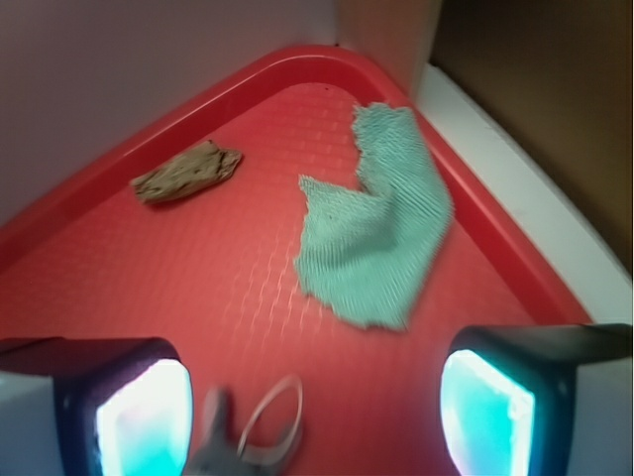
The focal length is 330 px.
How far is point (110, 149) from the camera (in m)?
0.21
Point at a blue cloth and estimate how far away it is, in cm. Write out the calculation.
Position in the image: (381, 219)
Edges: (330, 305), (412, 112)
Size in the image = √((412 - 330)² + (305 - 112)²) = 210 px
True size ≈ 11.1 cm
Distance = focal length × true size / size in the image = 330 × 11.1 / 210 = 17.4 cm
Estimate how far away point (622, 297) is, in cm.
15.6
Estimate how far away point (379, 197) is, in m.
0.16
